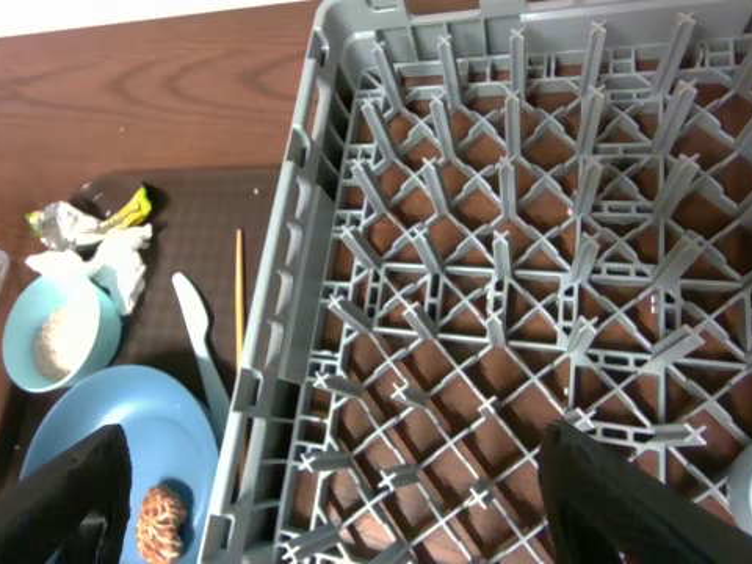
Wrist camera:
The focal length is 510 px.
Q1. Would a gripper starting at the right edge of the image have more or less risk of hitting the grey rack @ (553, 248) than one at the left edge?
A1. More

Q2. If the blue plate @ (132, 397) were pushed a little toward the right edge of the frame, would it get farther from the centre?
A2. No

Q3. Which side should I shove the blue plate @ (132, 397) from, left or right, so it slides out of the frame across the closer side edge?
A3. Right

